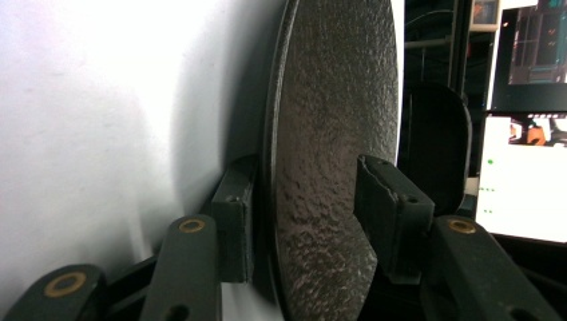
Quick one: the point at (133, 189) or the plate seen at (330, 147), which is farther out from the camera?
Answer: The plate seen at (330, 147).
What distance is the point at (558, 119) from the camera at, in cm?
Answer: 131.1 cm.
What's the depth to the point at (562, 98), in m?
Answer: 1.287 m.
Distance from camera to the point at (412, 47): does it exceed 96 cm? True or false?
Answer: True.
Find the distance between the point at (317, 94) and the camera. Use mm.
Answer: 127 mm.
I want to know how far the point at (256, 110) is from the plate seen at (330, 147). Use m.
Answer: 0.065 m.
